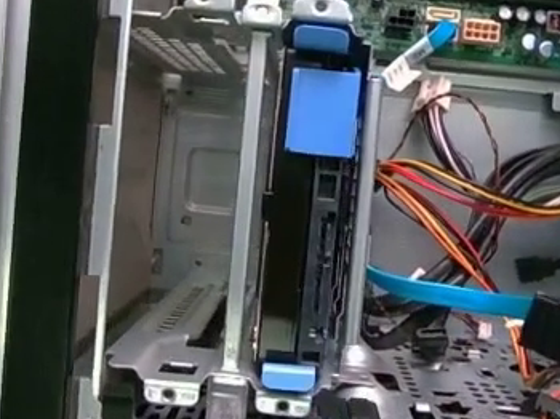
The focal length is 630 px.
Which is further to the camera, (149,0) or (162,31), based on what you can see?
(149,0)

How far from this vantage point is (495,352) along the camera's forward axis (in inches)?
12.89

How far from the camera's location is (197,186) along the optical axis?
0.355 meters

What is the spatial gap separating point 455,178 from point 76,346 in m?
0.169

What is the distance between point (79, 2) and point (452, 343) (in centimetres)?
25.7

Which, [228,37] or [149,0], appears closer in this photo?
[228,37]

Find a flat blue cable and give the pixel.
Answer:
(468, 298)

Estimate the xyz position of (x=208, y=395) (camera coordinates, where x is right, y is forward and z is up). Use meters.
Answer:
(-0.022, 0.203, -0.059)

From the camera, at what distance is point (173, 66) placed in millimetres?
312

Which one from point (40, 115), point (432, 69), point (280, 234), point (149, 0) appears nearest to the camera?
point (40, 115)

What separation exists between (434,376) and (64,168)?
187 mm

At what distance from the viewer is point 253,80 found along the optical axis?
0.197 m

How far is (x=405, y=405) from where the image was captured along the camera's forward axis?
234 millimetres

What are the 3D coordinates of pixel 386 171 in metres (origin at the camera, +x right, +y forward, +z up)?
(0.052, 0.305, 0.018)

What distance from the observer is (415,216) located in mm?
281

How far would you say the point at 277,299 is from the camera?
203 millimetres

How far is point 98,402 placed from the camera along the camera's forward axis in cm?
19.4

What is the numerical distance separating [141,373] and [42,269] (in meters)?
0.047
